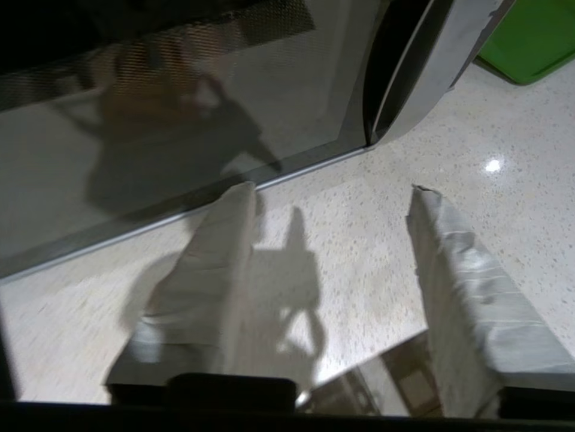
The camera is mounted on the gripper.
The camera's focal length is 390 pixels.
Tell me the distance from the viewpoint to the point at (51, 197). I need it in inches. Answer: 10.3in
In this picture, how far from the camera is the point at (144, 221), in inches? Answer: 13.9in
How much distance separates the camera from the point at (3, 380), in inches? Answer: 13.2in
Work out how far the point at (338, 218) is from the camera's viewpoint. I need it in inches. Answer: 15.1in
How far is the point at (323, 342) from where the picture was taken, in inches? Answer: 13.8in
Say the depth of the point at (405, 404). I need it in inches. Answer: 13.4in
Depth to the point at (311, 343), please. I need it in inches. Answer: 13.8in
